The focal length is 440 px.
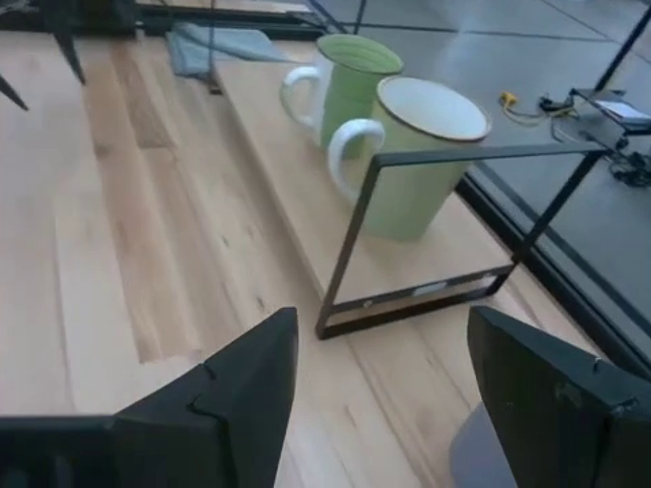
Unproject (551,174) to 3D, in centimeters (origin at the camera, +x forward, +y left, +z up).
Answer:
(244.9, -128.9, 39.8)

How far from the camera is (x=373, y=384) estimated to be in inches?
13.74

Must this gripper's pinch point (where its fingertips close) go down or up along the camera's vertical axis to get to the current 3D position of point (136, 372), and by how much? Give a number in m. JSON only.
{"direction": "down", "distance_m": 0.073}

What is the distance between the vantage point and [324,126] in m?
0.44

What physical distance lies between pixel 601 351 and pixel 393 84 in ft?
1.08

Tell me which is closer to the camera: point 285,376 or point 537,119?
point 285,376

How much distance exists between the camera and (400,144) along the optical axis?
33.1cm

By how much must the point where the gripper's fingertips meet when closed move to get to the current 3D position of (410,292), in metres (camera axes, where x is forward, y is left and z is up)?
(0.262, -0.058, -0.022)

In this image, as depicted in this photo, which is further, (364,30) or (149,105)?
(364,30)

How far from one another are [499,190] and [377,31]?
190.8 cm

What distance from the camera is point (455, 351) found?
0.39 m

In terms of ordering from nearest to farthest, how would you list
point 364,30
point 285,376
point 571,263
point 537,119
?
point 285,376 → point 571,263 → point 537,119 → point 364,30

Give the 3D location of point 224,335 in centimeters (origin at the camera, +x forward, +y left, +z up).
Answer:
(35.3, 8.0, -7.3)

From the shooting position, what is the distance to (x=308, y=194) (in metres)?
0.42

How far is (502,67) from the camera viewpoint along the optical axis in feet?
11.39

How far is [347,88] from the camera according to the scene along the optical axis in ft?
1.34

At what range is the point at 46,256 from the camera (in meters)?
0.37

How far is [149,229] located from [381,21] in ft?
12.26

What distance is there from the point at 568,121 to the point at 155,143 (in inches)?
126.81

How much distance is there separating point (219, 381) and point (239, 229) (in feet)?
1.24

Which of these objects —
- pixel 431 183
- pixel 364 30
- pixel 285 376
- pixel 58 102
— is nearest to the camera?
pixel 285 376

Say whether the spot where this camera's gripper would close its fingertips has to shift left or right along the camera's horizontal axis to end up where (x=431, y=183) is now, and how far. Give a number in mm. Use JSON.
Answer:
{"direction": "right", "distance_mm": 72}

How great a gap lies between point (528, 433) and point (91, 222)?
41.6cm

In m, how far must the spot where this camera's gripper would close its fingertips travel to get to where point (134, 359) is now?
0.27

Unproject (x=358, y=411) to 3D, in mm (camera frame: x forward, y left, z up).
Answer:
(331, -26, -127)

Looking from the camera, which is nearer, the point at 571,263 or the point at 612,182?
the point at 571,263

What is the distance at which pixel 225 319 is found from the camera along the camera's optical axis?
0.36 m
